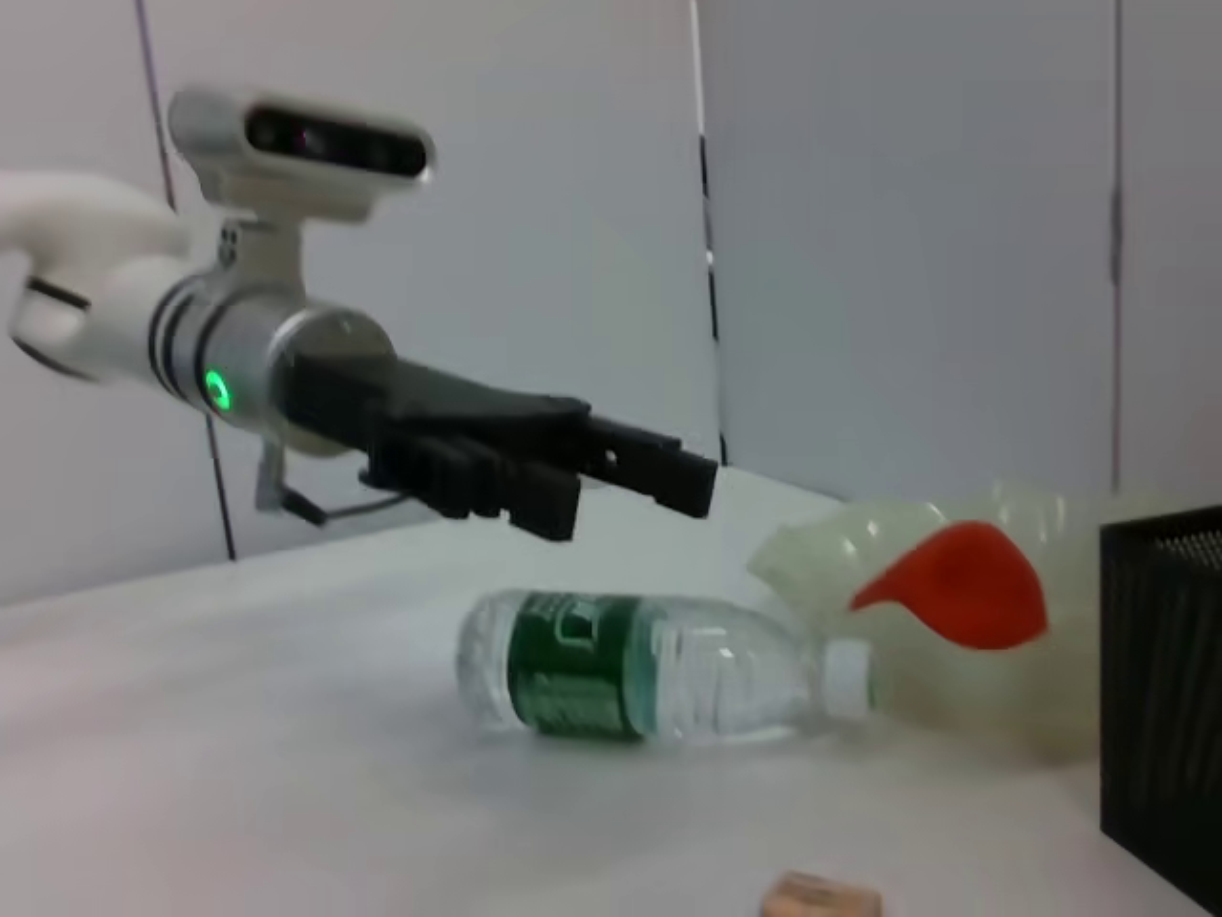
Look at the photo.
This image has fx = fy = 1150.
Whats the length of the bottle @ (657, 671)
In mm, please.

Approximately 174mm

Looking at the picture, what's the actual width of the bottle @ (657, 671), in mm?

Approximately 61mm

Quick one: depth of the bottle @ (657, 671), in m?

Approximately 0.471m

